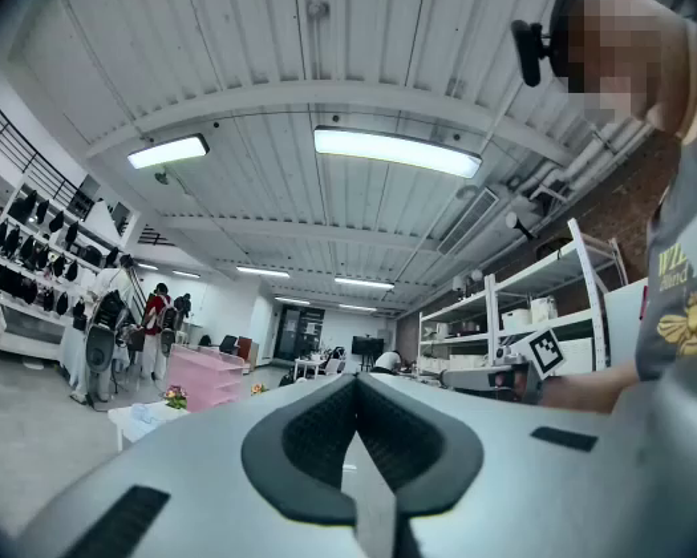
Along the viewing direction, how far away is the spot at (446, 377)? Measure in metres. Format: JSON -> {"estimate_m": 0.25}
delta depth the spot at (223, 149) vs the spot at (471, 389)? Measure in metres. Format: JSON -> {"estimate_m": 1.49}
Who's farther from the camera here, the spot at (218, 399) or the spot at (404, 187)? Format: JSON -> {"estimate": "spot at (404, 187)"}
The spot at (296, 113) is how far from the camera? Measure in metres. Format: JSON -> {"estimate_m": 1.36}
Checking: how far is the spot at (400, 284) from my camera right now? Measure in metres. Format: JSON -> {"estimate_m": 4.76}
